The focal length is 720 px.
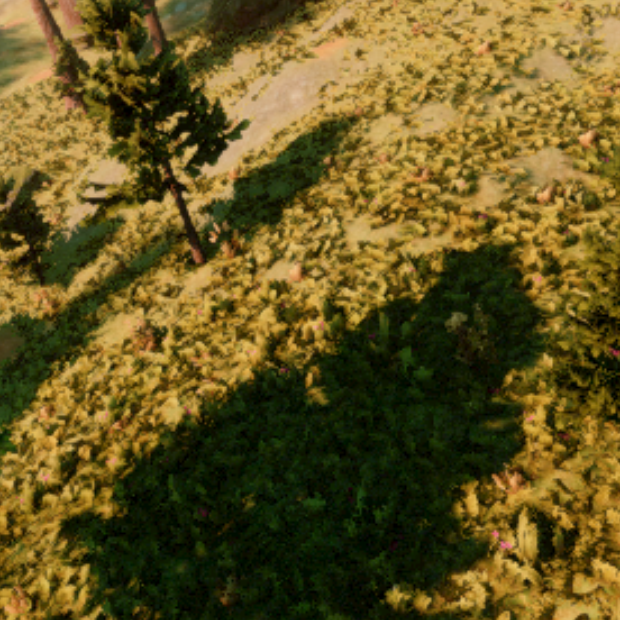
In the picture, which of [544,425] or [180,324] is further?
[180,324]

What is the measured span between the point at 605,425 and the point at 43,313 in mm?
17378

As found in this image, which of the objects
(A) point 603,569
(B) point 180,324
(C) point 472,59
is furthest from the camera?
(C) point 472,59

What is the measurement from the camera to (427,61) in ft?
59.9

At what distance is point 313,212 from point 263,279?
2243 millimetres

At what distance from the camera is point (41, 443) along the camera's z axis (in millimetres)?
13608

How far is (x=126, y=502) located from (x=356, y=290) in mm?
4631

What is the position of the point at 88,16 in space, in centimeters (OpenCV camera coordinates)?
(-455, -601, 1378)

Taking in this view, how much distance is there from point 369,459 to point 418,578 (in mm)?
1727

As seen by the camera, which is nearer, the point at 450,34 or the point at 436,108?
the point at 436,108

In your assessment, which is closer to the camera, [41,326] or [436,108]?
[436,108]

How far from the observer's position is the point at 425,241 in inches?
492

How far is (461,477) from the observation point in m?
8.36

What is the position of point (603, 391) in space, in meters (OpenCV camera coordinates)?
(2.38, 0.60, 6.15)

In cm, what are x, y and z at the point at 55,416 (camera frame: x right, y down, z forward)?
(-494, 190, 1463)

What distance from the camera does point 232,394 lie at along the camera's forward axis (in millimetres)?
11483

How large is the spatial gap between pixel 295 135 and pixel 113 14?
6.65 m

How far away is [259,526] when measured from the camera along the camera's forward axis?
9148mm

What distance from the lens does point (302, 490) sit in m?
9.15

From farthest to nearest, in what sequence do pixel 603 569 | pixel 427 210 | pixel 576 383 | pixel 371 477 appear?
pixel 427 210, pixel 371 477, pixel 603 569, pixel 576 383

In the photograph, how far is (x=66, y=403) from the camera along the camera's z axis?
1427 cm

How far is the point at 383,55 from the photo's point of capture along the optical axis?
780 inches

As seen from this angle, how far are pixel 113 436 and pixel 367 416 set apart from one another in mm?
4781
